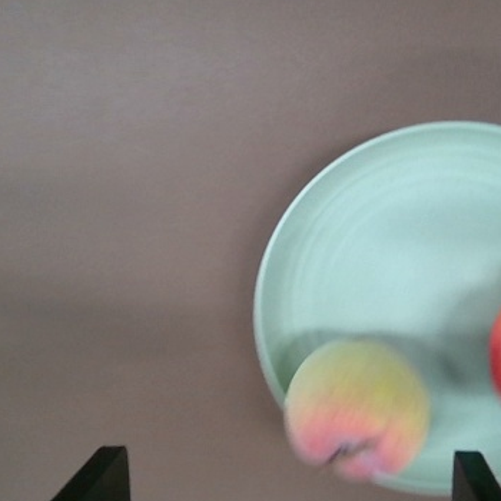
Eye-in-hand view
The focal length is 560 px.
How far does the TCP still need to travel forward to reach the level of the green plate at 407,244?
17.9 cm
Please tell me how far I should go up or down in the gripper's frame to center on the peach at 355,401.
down by 2.8 cm
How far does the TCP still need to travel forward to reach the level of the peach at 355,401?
12.2 cm
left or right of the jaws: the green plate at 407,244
right
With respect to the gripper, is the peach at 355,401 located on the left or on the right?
right
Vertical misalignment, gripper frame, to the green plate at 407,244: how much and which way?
up by 5.0 cm
